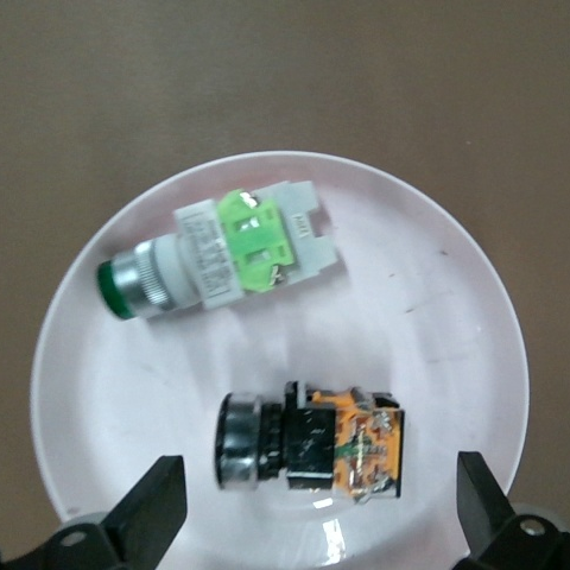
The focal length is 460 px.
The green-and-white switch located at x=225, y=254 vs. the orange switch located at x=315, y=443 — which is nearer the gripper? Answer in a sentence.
It's the orange switch that's closer.
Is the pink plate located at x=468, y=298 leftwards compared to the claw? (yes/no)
No
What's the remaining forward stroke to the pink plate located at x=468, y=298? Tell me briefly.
About 2.9 centimeters along the axis.
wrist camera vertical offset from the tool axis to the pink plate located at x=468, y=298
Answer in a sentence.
Nudge it 5.6 centimeters up.
